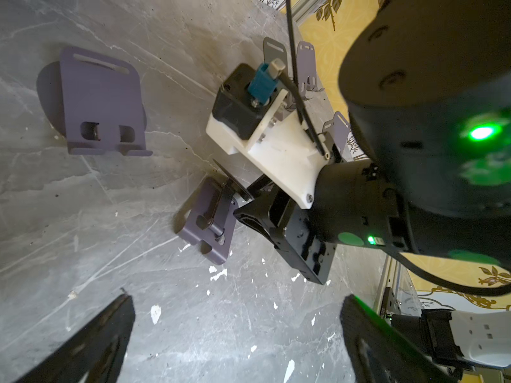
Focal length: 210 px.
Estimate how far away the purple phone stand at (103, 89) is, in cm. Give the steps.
Physical size ≈ 7.6 cm
Endpoints: (101, 54), (109, 150)
Size in pixels = √((109 - 101)² + (150 - 54)²) = 96 px
Distance from the camera = focal length · physical size / size in pixels = 210 · 7.6 / 96 = 16.6 cm
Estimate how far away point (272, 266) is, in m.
0.289
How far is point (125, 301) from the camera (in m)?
0.092
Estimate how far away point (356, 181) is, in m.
0.140
